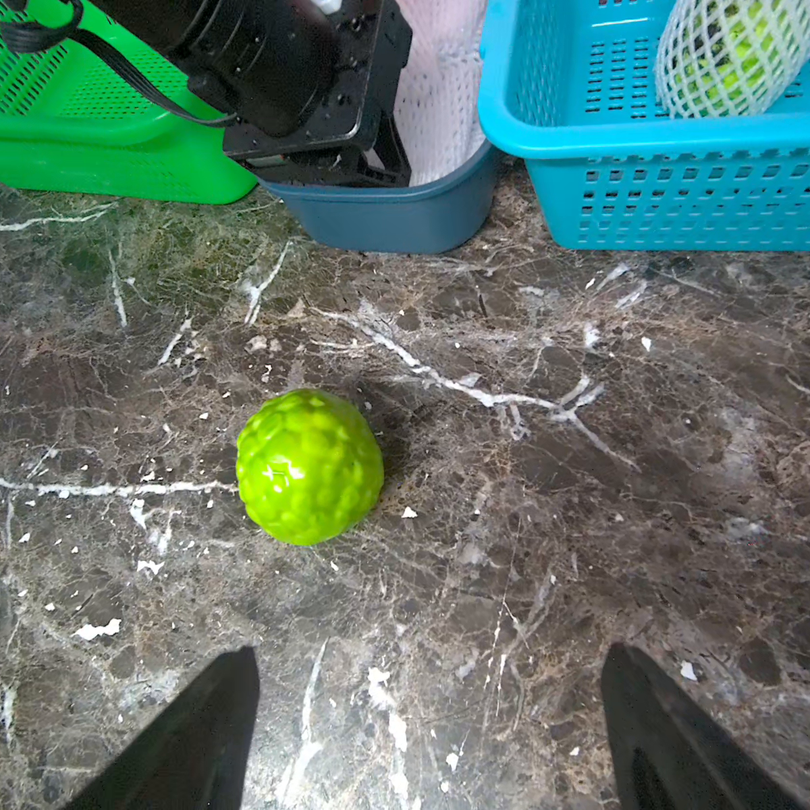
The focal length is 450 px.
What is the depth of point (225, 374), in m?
0.322
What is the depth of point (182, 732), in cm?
7.0
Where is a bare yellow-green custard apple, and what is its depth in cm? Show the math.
Location: (308, 468)
Edges: (277, 398), (336, 535)
Size in the image = sqrt((336 - 277)**2 + (535 - 398)**2) = 149 px
Actual size ~ 7.0 cm
Distance from the camera = focal length * actual size / size in the image = 450 * 7.0 / 149 = 21.1 cm
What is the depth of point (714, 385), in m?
0.246
